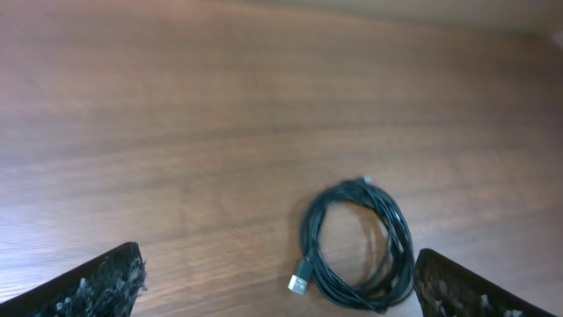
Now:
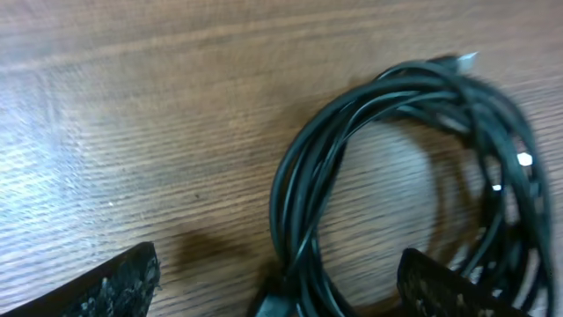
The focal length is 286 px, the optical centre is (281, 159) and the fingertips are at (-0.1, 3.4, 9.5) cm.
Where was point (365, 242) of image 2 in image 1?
[339, 254]
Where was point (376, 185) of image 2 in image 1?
[341, 229]
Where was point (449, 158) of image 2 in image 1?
[370, 220]
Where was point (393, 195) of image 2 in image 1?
[348, 233]
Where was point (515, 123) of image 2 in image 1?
[390, 203]
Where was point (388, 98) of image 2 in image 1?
[340, 192]
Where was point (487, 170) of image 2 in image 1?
[384, 222]
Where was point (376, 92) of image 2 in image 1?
[335, 190]
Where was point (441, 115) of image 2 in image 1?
[363, 200]
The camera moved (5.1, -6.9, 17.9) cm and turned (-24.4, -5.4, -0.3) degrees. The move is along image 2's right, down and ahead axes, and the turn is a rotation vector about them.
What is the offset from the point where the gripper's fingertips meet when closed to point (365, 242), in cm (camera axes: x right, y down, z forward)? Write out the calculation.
Match in image 1: (339, 254)
Lens distortion: small
With the camera's turn undone = (339, 254) rotated by (24.4, 5.4, 0.3) degrees = (364, 130)
Disparity in y = 130 − 242 = -112 px
Pixels from centre = 130 − 159 = -29 px
Depth = (focal length × move down − pixels from centre × move ahead) / disparity = (286 × (-6.9) − (-29) × 17.9) / (-112) = (-1973.4 − (-519.1)) / (-112) = -1454.3 / (-112) = 13.0 cm
Right of the camera = (x − centre x) × depth / focal length = (365 − 281) × 13.0 / 286 = 3.8 cm
Down from the camera = (y − centre y) × depth / focal length = (242 − 159) × 13.0 / 286 = 3.8 cm
Offset = (right, down, depth) − fingertips = (3.8, 3.8, 13.0) − (-0.1, 3.4, 9.5) = (3.9, 0.4, 3.5) cm
Is that point where the fingertips would close? no
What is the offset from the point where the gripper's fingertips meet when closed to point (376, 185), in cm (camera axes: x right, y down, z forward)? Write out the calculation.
Match in image 1: (341, 229)
Lens distortion: small
With the camera's turn undone = (341, 229) rotated by (24.4, 5.4, 0.3) degrees = (369, 106)
Disparity in y = 106 − 185 = -79 px
Pixels from centre = 106 − 159 = -53 px
Depth = (focal length × move down − pixels from centre × move ahead) / disparity = (286 × (-6.9) − (-53) × 17.9) / (-79) = (-1973.4 − (-948.7)) / (-79) = -1024.7 / (-79) = 13.0 cm
Right of the camera = (x − centre x) × depth / focal length = (376 − 281) × 13.0 / 286 = 4.3 cm
Down from the camera = (y − centre y) × depth / focal length = (185 − 159) × 13.0 / 286 = 1.2 cm
Offset = (right, down, depth) − fingertips = (4.3, 1.2, 13.0) − (-0.1, 3.4, 9.5) = (4.4, -2.2, 3.5) cm
Is that point where the fingertips would close? no
